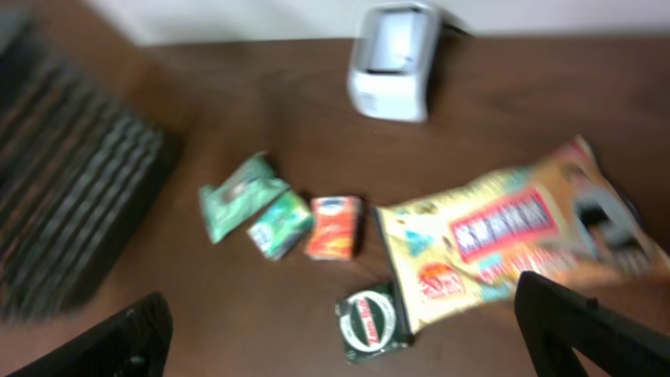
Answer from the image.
- Say someone nudges the teal wipes pack located at column 231, row 202 straight toward the middle of the picture. Would it slide left or right?
= right
- Moving the teal wipes pack located at column 231, row 202 only sideways to close the gap with the dark green packet located at column 375, row 336, does it go left or right?
= right
